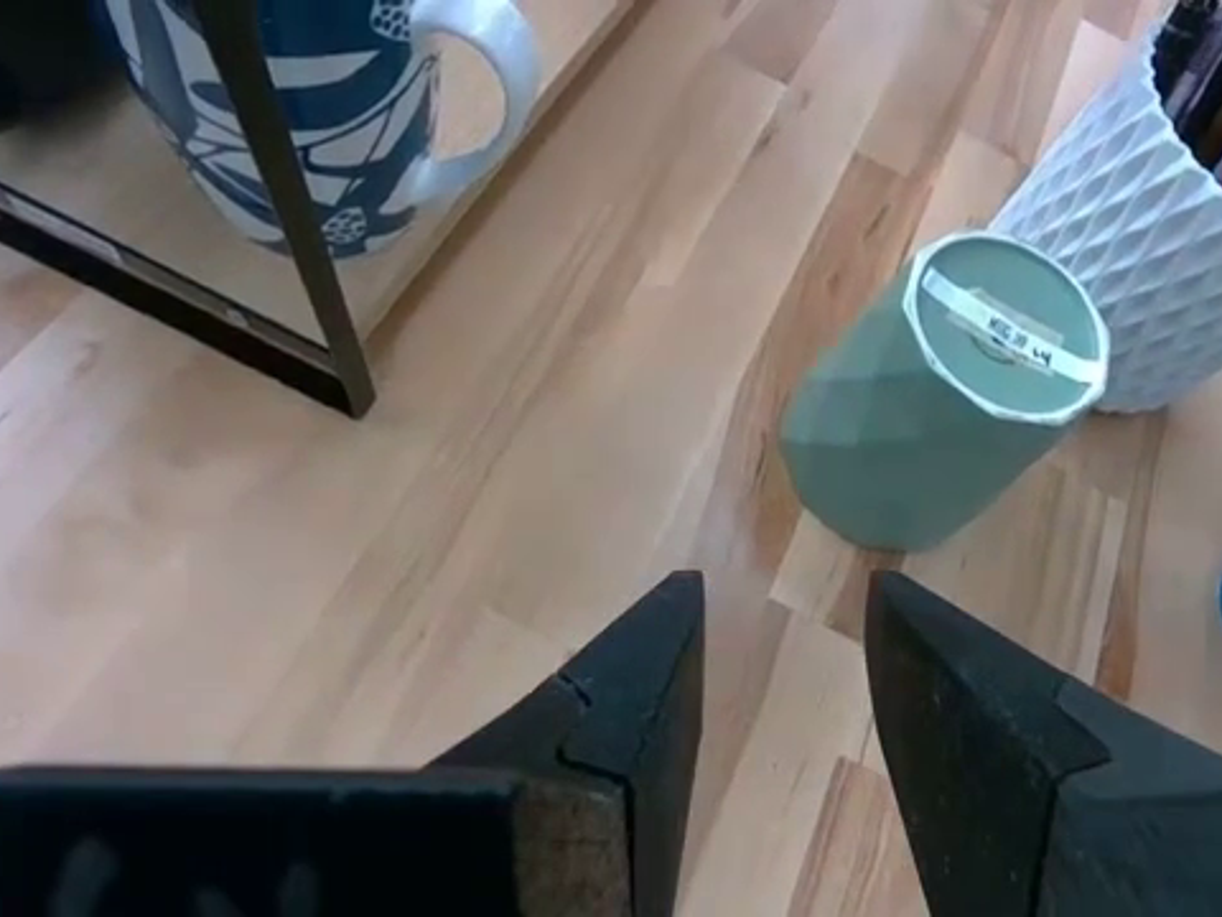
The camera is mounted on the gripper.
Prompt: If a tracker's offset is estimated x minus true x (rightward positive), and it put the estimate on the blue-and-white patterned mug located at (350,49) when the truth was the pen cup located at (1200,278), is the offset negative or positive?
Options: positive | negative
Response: negative

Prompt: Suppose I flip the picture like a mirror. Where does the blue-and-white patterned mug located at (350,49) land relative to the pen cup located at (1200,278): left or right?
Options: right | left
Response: right

